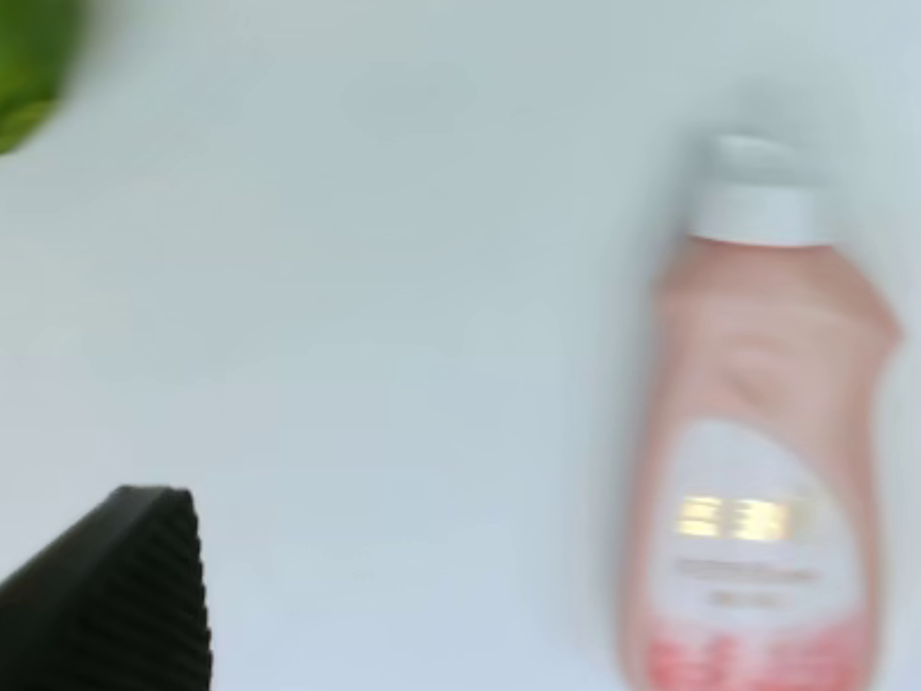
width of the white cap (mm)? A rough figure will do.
24 millimeters
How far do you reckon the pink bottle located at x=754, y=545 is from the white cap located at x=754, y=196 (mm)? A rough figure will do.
67 millimeters
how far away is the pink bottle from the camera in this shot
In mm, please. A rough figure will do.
270 millimeters
